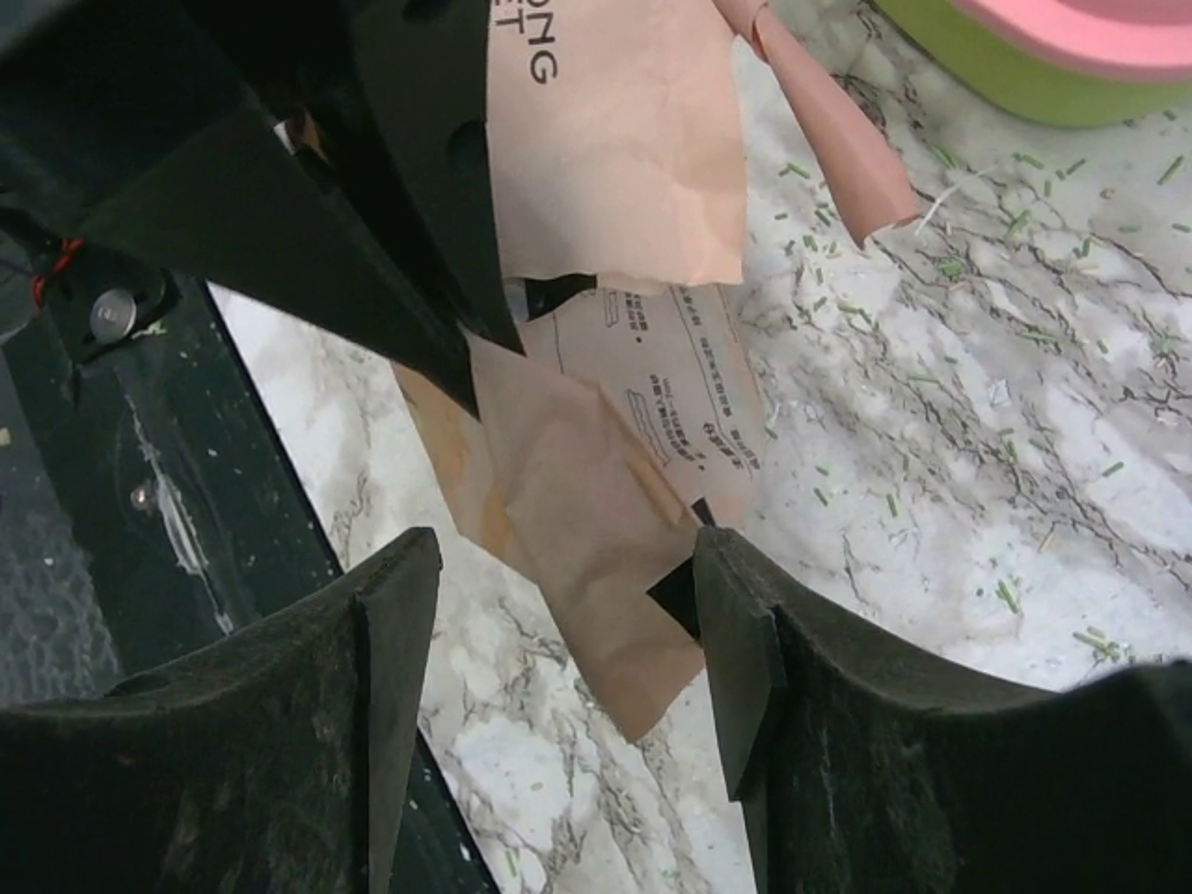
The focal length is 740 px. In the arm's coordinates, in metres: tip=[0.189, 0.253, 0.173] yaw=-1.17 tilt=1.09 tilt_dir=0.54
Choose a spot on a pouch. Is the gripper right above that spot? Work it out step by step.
Pouch: at (578, 505)
Going straight down, the gripper lands at: (565, 540)
Error right in the picture ≈ 0.005 m
Error up in the picture ≈ 0.006 m
Picture right, in the arm's axes = (cos(yaw), sin(yaw)) = (cos(-1.17), sin(-1.17)) = (0.390, -0.921)
Picture up, in the arm's axes = (-sin(yaw), cos(yaw)) = (0.921, 0.390)
Move = error right * picture right + error up * picture up = 0.005 * (0.390, -0.921) + 0.006 * (0.921, 0.390) = (0.007, -0.002) m
New position = tip + move = (0.189, 0.253) + (0.007, -0.002) = (0.196, 0.251) m
Length of the move = sqrt(0.007^2 + (-0.002)^2) = 0.007 m
Lined up (within 0.02 m)? 0.007 < 0.02, so yes
